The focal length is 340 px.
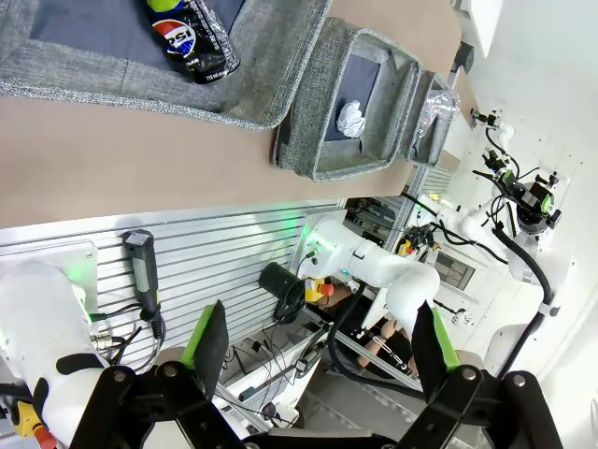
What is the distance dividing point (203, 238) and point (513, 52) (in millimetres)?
3953

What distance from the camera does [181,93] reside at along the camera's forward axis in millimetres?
356

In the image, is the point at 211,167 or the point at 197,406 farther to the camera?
the point at 211,167

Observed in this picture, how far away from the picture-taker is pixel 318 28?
12.19 inches

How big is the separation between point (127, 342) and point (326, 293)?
2.441 ft

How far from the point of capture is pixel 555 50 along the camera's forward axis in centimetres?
241.4

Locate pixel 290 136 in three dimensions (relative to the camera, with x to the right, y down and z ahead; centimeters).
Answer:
(-0.8, -13.6, 47.0)

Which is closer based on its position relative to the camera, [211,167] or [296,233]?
[211,167]

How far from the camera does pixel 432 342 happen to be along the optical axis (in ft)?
0.38

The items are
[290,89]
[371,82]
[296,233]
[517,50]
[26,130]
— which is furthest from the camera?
[517,50]

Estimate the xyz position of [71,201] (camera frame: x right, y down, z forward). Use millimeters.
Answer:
(-226, -30, 290)

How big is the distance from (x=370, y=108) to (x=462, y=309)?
3361 mm

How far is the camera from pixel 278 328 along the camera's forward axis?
1.17 metres

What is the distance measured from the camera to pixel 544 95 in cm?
285.2

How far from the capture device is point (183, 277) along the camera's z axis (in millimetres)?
681

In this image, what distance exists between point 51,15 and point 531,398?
384mm

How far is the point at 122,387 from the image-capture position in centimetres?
8.7

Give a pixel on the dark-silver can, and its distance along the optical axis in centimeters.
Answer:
(192,42), 29.4 centimeters
